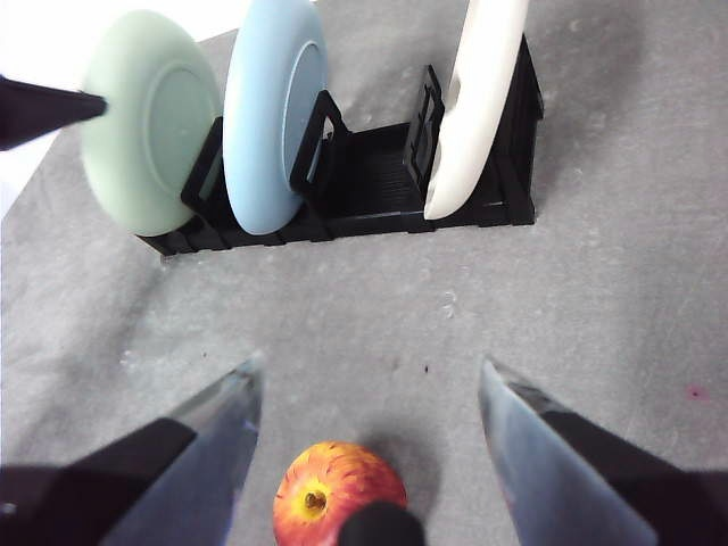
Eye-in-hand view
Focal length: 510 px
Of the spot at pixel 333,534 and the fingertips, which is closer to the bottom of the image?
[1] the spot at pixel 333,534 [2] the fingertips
1
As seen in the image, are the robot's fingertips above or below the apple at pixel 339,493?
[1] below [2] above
2
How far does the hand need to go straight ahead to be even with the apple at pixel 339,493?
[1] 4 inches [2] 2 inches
1
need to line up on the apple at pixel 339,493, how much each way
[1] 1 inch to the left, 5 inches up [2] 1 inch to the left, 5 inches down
2
